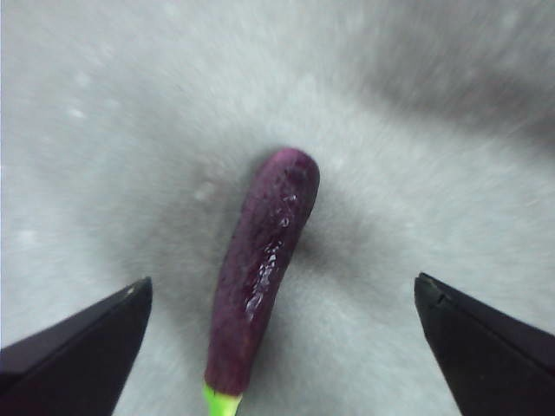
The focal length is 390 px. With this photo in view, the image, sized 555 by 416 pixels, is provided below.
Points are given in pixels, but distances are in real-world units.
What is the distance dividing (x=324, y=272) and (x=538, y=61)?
0.637ft

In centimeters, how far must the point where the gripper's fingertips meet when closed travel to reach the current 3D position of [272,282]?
9.5

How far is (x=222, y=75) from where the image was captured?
303 mm

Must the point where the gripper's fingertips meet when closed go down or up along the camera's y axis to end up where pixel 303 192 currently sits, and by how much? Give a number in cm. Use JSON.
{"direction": "up", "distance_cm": 3.6}

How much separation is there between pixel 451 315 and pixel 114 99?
303 mm

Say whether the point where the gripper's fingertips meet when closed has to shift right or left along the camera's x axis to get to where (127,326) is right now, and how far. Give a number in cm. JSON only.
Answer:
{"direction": "left", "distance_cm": 4.5}

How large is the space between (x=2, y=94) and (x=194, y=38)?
0.182m

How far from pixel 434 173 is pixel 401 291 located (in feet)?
0.254

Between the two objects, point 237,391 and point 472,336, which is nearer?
point 472,336

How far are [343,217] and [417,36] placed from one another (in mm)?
140

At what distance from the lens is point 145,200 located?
0.946 feet

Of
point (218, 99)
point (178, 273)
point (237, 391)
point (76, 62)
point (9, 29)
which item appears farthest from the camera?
point (9, 29)

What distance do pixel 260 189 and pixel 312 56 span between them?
0.120 meters

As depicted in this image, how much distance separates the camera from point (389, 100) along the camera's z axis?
0.883 ft

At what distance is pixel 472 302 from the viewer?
0.108 meters

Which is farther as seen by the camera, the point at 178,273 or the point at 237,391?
the point at 178,273

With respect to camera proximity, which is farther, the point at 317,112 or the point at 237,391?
the point at 317,112

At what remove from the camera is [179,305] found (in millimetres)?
262

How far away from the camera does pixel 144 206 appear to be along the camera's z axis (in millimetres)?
287

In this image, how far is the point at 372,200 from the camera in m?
0.254

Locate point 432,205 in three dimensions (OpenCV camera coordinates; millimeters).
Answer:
(92, -2, 245)

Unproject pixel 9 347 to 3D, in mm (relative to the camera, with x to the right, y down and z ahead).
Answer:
(-60, 30, 85)

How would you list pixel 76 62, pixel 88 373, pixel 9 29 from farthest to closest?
pixel 9 29, pixel 76 62, pixel 88 373

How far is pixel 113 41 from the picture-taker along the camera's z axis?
0.337 meters

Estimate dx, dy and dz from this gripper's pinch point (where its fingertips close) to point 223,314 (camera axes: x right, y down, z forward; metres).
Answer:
(-0.034, 0.033, 0.090)

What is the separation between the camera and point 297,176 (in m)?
0.235

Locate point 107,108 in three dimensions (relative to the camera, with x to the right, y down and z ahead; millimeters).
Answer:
(-142, -81, 318)
